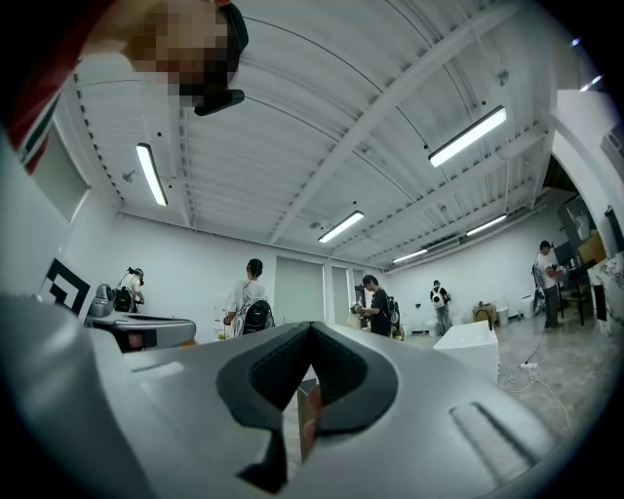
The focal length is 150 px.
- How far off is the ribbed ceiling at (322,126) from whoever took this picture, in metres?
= 1.26
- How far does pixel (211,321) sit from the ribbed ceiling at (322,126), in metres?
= 3.53
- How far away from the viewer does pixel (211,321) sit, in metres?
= 2.36
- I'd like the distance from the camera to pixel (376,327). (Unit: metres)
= 1.71
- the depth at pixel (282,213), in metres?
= 2.68
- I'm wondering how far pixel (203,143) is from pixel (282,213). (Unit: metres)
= 1.68
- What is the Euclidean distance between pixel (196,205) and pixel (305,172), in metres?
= 2.09
